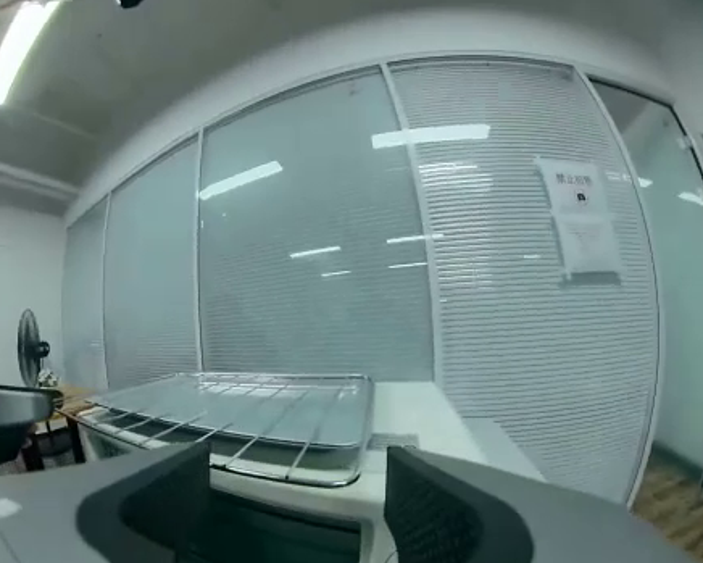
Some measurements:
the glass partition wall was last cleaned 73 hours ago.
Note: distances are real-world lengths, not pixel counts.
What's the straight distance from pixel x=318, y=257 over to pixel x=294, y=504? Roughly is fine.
around 0.91 m
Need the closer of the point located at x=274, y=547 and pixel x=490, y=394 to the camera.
the point located at x=274, y=547
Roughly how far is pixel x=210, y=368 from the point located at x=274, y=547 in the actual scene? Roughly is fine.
around 0.95 m
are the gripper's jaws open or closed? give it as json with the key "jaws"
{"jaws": "open"}
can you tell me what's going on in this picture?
a wide-angle view from a gripper facing a metal wire rack on a white surface, with a frosted glass partition wall behind it.
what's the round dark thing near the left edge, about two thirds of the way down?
a fan
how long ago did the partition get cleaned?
73 hours ago
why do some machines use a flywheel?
it stores spinning energy so the machine runs more smoothly.
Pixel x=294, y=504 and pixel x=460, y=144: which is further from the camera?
pixel x=460, y=144
